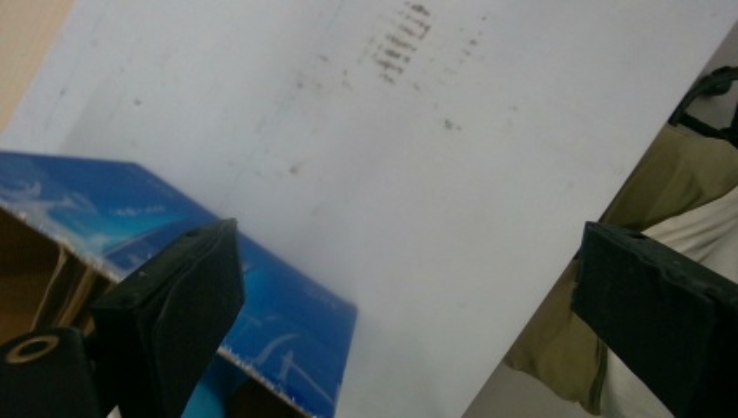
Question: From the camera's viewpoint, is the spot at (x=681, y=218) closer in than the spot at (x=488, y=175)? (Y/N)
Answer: N.

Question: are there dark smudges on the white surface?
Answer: yes, there are

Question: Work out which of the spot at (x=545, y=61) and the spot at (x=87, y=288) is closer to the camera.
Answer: The spot at (x=87, y=288).

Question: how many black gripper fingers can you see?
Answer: two

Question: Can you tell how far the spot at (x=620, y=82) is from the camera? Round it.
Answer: 33 cm.

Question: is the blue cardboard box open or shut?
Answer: the box is open.

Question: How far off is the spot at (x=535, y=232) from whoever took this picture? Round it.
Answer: 34 cm.

